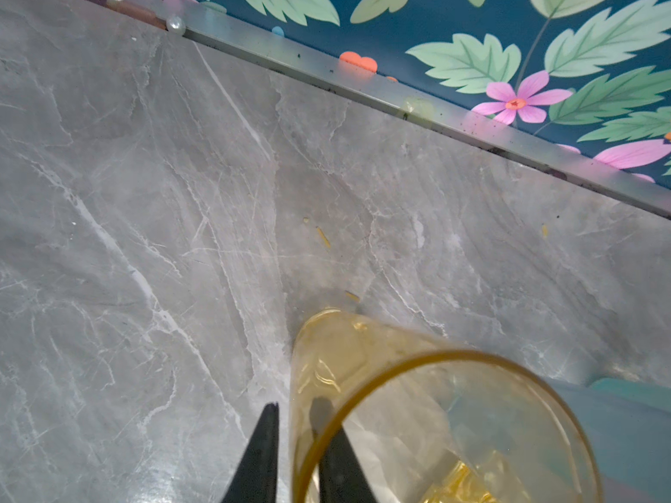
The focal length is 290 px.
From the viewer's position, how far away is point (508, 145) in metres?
0.283

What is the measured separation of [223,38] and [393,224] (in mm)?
191

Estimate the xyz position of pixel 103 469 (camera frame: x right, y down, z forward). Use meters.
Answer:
(-0.151, 0.133, 0.170)

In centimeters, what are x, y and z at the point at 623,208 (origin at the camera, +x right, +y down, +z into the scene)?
(25.0, -3.5, 28.8)

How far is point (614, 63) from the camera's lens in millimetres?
214

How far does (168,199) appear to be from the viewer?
0.189 metres

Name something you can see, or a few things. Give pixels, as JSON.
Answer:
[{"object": "amber tumbler", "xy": [440, 419]}]

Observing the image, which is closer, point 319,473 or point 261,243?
point 319,473

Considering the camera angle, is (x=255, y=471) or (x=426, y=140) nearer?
(x=255, y=471)

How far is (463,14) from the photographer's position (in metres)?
0.197

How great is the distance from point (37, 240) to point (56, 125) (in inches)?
2.85

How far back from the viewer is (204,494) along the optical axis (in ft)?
0.610

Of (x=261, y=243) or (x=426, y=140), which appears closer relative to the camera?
(x=261, y=243)

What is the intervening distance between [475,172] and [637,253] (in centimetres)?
16.8

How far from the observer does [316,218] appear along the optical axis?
0.216 meters

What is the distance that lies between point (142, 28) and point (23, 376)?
0.760 ft

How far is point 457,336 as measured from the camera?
241 millimetres

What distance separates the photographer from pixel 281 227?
0.685 ft
